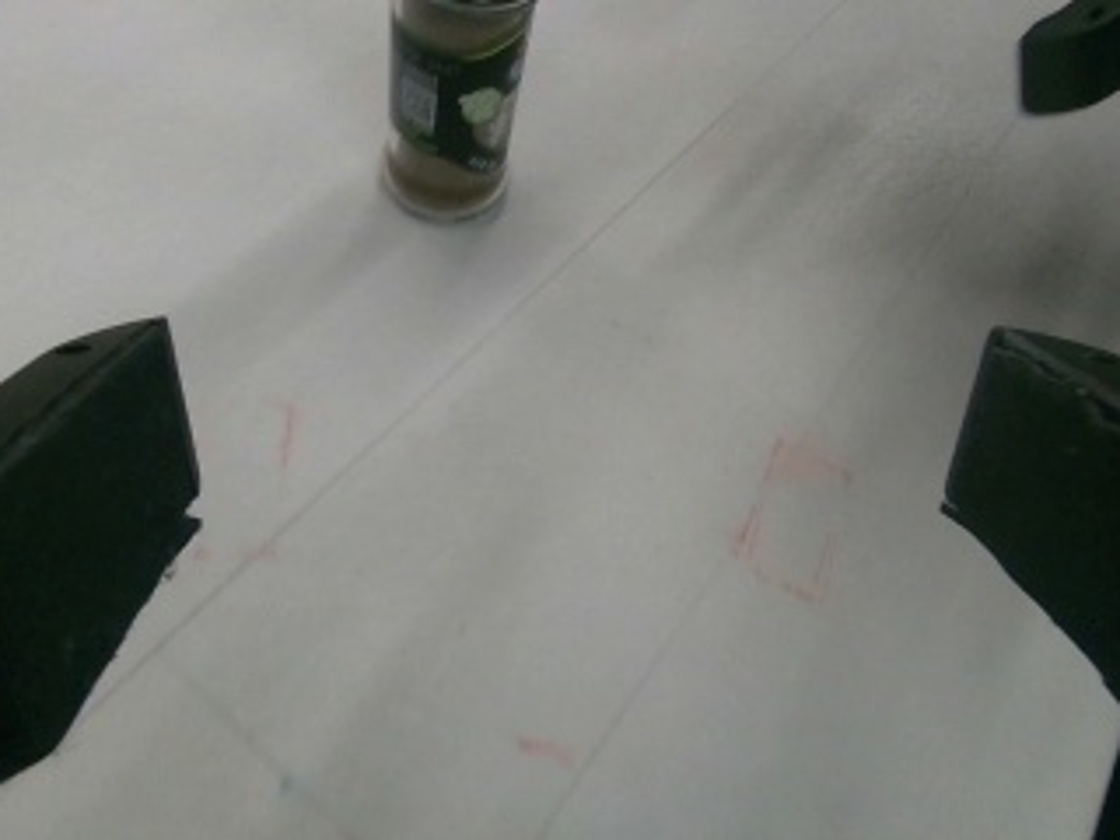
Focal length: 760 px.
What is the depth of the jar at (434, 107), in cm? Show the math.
Real span ≈ 3.4 cm
Endpoints: (389, 105), (511, 111)
Span in the image = √((511 - 389)² + (111 - 105)²) = 122 px
Depth = focal length · real span / span in the image = 760 · 3.4 / 122 = 21.2 cm
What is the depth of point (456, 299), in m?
0.231
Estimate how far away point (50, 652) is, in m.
0.065
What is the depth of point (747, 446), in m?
0.224
